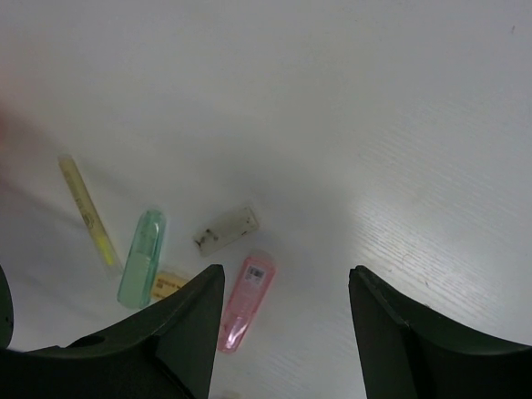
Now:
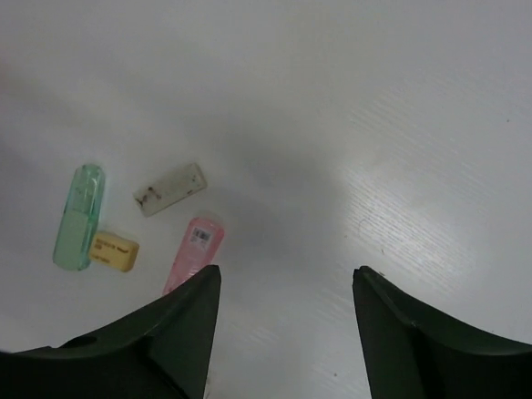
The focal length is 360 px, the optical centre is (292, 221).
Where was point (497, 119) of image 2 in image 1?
[528, 156]
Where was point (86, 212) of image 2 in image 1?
[149, 254]
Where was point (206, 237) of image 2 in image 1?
[260, 274]
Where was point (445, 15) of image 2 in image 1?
[470, 68]
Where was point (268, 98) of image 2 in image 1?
[313, 147]
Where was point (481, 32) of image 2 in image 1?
[505, 80]
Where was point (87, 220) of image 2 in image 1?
[150, 262]
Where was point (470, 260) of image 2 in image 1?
[513, 290]
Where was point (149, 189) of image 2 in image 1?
[207, 230]
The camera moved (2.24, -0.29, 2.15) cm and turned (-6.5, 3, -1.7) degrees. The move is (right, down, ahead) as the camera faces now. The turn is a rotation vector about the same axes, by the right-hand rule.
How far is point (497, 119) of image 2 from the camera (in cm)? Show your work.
Match in image 1: (528, 156)
Lens distortion: small
With the camera's turn undone = (528, 156) rotated by (6.5, -3, 1.7) degrees = (510, 122)
Shift in x = 510 − 497 = 13 px
Pixels from centre = 510 − 292 = 218 px
Depth = (focal length × move right − pixels from centre × move ahead) ÷ shift = (360 × 2.24 − 218 × 2.15) ÷ 13 = (806.4 − 468.7) ÷ 13 = 337.7 ÷ 13 = 26.0 cm
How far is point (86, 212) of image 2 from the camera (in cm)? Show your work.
Match in image 1: (149, 254)
Lens distortion: small
With the camera's turn undone = (149, 254) rotated by (6.5, -3, 1.7) degrees = (127, 209)
Shift in x = 127 − 86 = 41 px
Pixels from centre = 127 − 292 = -165 px
Depth = (focal length × move right − pixels from centre × move ahead) ÷ shift = (360 × 2.24 − (-165) × 2.15) ÷ 41 = (806.4 − (-354.75)) ÷ 41 = 1161.15 ÷ 41 = 28.3 cm
